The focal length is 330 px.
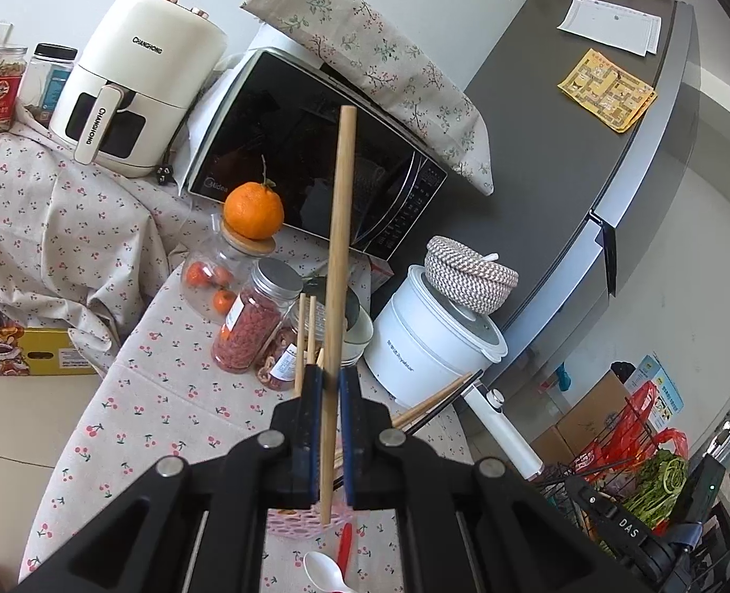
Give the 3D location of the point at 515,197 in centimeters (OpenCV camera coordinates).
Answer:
(36.9, -23.5, 70.4)

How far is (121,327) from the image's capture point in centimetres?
46.9

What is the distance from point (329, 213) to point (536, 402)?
236.5 cm

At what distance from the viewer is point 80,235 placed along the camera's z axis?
34.1 centimetres

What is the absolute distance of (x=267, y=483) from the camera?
2.60 inches

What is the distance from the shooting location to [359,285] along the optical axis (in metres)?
0.778

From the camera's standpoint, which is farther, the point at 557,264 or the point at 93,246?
the point at 557,264

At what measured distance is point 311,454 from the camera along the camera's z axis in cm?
7.6

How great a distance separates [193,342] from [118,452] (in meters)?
0.187

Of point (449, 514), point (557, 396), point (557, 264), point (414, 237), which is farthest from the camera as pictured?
point (557, 396)

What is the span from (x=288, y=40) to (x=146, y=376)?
465 mm

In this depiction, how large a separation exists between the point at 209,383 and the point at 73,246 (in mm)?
324

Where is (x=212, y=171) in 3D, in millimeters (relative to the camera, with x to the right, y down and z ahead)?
(-219, -185, 413)

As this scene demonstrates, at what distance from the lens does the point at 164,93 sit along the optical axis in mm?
345

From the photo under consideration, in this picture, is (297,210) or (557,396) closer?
(297,210)

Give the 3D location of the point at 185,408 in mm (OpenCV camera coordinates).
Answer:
(-188, 121, 293)

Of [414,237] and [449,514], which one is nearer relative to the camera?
[449,514]

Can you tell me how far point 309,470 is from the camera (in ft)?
0.234

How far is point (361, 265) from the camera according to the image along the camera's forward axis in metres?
0.764

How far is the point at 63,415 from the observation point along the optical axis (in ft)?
1.222

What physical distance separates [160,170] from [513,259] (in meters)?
0.742

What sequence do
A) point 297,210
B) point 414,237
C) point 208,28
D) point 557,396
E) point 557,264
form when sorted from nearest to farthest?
point 208,28
point 297,210
point 557,264
point 414,237
point 557,396

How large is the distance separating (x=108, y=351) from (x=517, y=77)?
119.2 centimetres
